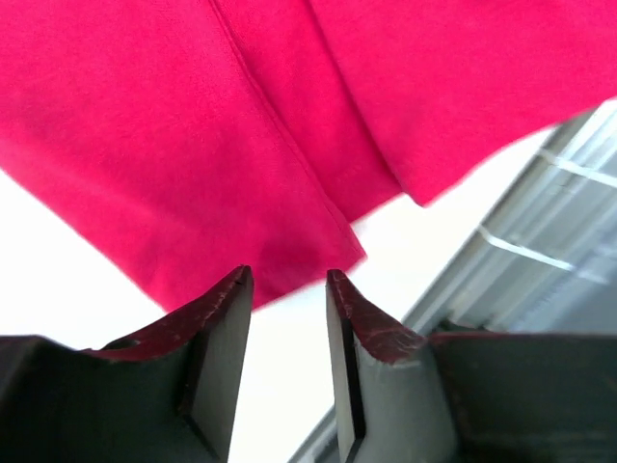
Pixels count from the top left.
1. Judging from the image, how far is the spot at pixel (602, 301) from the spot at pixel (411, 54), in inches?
8.2in
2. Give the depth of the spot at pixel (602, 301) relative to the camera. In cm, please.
23.4cm
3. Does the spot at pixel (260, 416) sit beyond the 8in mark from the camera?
yes
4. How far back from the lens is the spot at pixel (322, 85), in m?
0.137m
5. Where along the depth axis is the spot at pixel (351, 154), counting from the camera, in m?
0.156m
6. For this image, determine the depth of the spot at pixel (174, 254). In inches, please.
6.8in
